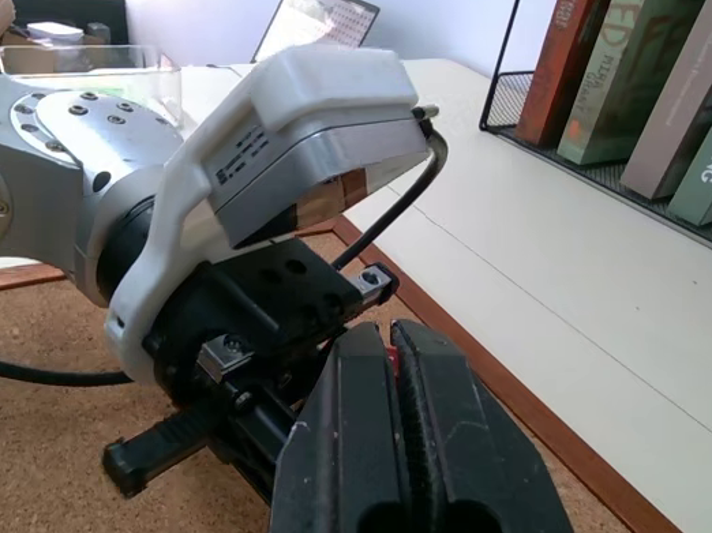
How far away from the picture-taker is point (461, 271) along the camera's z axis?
0.37 m

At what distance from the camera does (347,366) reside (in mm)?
76

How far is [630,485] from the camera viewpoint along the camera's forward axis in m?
0.22

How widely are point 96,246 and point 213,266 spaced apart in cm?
5.1

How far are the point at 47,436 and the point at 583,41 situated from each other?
1.876ft

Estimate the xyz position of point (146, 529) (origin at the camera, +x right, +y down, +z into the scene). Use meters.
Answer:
(-0.072, 0.091, 0.177)

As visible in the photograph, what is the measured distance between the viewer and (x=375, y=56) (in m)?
0.12

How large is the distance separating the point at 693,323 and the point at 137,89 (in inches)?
19.27

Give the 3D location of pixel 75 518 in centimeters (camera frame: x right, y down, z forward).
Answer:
(-9.7, 8.8, 17.6)

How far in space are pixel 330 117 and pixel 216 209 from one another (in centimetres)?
3.4

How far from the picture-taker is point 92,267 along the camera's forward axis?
0.559 ft

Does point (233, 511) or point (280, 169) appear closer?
point (280, 169)

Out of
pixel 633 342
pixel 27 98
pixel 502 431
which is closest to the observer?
pixel 502 431

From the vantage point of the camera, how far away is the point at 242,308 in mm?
136

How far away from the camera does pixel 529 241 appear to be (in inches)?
16.39

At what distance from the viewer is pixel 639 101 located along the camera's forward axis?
558mm

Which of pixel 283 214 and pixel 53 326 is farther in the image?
pixel 53 326

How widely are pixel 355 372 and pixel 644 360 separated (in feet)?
0.96

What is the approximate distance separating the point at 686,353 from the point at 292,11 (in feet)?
3.56

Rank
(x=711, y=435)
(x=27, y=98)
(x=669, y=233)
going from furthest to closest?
(x=669, y=233) > (x=711, y=435) > (x=27, y=98)

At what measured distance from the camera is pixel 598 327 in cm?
33.5

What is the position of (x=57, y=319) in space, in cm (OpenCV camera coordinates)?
(-14.7, 2.6, 25.6)

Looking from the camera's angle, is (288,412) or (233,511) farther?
(233,511)
